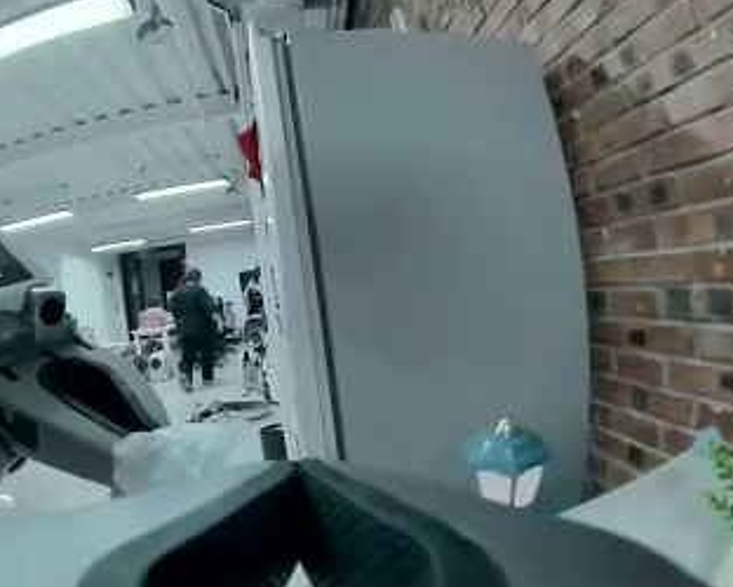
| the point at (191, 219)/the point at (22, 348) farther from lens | the point at (191, 219) |
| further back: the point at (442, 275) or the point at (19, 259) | the point at (442, 275) |
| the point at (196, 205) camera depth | 327 cm |
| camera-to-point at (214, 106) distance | 264 cm |
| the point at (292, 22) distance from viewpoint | 161 cm |
